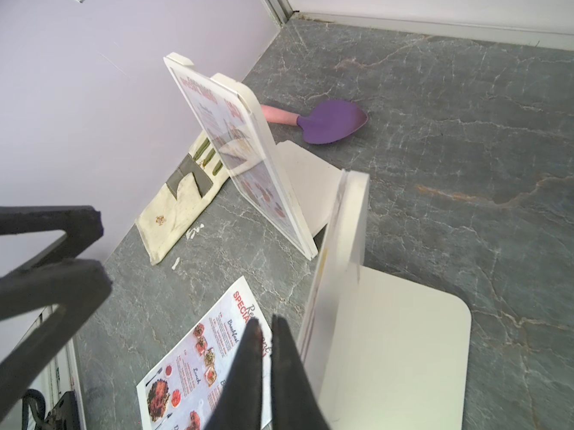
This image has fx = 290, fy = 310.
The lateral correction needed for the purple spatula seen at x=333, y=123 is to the right.
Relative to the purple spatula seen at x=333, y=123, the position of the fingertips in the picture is lower.
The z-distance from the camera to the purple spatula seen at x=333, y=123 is 404 mm.
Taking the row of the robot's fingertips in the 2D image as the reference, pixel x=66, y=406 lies below it.
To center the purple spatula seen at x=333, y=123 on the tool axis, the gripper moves 95 mm right and 35 mm down.
